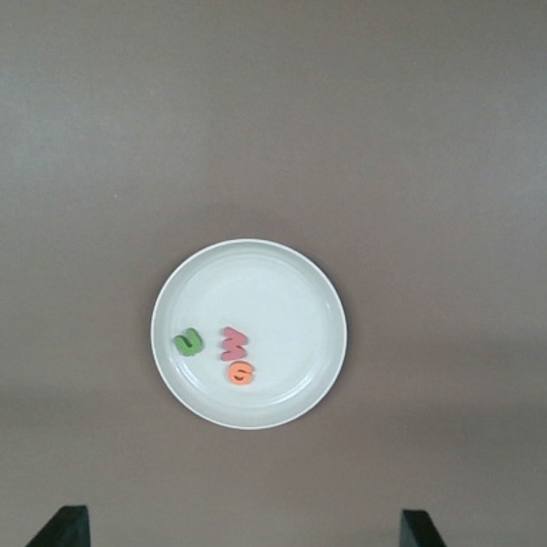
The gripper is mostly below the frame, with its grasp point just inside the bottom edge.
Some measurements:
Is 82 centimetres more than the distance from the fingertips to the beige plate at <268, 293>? Yes
